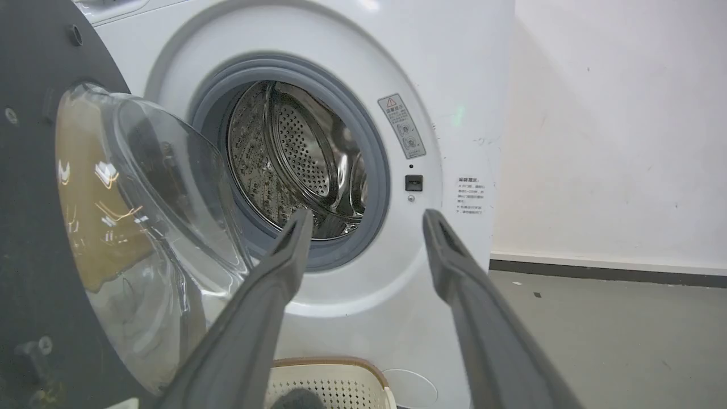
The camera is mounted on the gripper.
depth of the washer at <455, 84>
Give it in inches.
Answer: about 11.4 in
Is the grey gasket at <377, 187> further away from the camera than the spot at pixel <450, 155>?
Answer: yes
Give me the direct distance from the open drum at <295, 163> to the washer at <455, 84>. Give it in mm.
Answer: about 609 mm
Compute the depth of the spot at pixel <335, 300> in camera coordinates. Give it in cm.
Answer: about 48.4 cm
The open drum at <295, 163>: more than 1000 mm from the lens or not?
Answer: no
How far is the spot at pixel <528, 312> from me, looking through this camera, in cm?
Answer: about 74.9 cm
